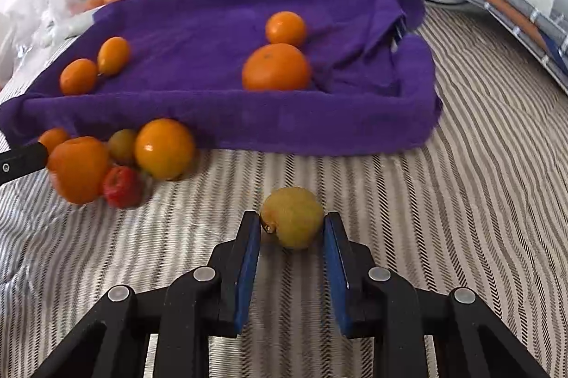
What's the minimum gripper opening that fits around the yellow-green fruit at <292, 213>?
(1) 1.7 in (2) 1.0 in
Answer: 2
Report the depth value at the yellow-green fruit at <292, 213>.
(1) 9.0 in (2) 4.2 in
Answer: 2
